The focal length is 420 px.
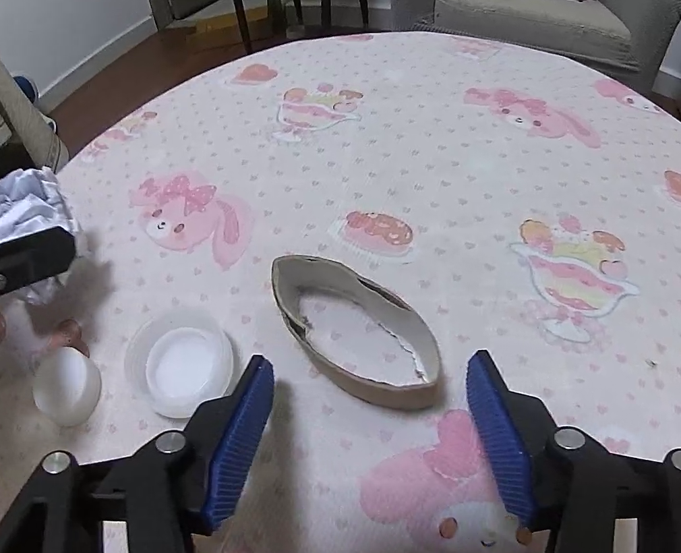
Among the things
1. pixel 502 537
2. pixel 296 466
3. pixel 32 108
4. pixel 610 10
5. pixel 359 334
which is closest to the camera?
pixel 502 537

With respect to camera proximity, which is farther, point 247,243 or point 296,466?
point 247,243

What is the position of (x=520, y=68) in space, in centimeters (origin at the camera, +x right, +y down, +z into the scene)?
(12.3, -14.3, 24.1)

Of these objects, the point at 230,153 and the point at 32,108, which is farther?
the point at 32,108

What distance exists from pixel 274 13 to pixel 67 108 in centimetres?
103.1

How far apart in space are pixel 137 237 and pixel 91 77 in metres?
2.118

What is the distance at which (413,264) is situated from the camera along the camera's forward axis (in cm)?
15.7

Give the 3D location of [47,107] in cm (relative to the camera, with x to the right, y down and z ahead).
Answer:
(-142.2, -77.0, 149.2)

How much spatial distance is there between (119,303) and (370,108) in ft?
0.545

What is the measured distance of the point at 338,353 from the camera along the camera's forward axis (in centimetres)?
13.9

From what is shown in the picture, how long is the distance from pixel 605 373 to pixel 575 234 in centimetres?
6.4

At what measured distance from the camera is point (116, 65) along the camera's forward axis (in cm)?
166.4

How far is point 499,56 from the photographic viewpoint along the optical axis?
25.3cm

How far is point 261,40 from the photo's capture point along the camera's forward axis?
1504mm

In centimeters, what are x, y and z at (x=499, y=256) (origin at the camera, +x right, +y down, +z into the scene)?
(6.2, -0.7, 15.4)

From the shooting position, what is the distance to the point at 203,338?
14.7cm

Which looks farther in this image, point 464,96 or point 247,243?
point 464,96

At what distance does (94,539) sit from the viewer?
0.057 meters

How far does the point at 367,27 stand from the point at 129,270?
1.593 meters

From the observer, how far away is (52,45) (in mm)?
1369

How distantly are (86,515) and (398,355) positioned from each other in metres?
0.105

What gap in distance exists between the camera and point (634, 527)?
0.288 feet

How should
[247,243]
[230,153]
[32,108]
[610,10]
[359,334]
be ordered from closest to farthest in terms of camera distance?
[359,334] → [247,243] → [230,153] → [32,108] → [610,10]
